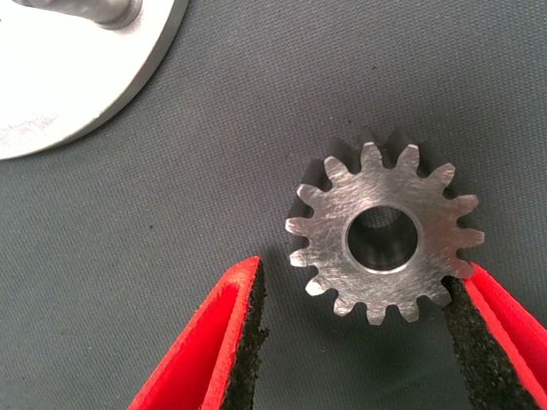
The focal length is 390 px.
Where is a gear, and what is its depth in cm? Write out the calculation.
Location: (391, 264)
Edges: (337, 290), (432, 171)
Span in pixels = √((432 - 337)² + (290 - 171)²) = 152 px
True span ≈ 3.2 cm
Depth = focal length × true span / span in pixels = 390 × 3.2 / 152 = 8.2 cm
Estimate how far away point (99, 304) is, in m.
0.12
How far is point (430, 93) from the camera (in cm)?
9.7
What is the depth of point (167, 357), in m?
0.07
